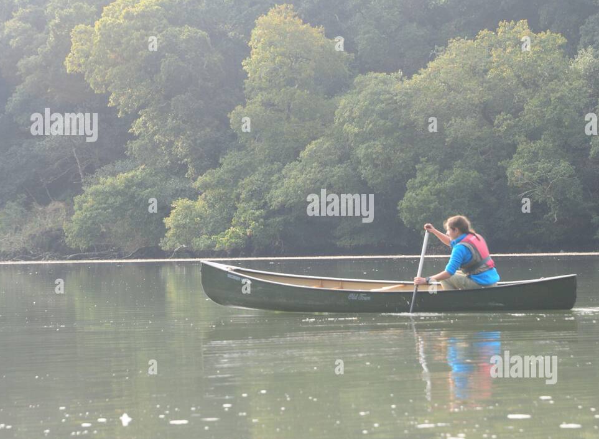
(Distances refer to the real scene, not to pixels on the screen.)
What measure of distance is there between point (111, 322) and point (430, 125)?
26.8m

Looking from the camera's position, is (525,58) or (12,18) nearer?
(525,58)

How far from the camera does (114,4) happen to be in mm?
49815

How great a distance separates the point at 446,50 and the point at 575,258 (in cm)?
1533

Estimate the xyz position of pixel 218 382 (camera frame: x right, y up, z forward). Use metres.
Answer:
(-0.78, -1.57, 10.73)

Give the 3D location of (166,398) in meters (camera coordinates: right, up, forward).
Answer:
(-1.18, -1.58, 9.92)

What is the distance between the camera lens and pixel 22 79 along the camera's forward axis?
57029 mm

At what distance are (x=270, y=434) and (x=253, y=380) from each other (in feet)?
8.60

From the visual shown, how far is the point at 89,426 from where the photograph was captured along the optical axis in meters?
8.68

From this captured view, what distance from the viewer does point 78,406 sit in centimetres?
955

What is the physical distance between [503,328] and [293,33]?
3273cm

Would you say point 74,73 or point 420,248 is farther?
point 74,73

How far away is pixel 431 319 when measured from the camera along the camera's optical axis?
16.4 m

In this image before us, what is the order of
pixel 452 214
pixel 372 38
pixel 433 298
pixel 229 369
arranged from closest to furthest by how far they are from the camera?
1. pixel 229 369
2. pixel 433 298
3. pixel 452 214
4. pixel 372 38

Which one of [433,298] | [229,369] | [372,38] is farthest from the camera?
[372,38]

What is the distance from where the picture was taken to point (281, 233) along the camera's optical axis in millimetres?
45554

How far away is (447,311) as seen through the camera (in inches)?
648

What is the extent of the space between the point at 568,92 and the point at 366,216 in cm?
906

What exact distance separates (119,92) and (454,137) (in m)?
16.0

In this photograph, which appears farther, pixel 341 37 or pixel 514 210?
pixel 341 37

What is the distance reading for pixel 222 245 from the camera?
4397 cm

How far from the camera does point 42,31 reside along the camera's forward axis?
186 feet

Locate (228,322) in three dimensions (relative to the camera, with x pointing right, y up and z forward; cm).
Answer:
(-107, -155, 1689)
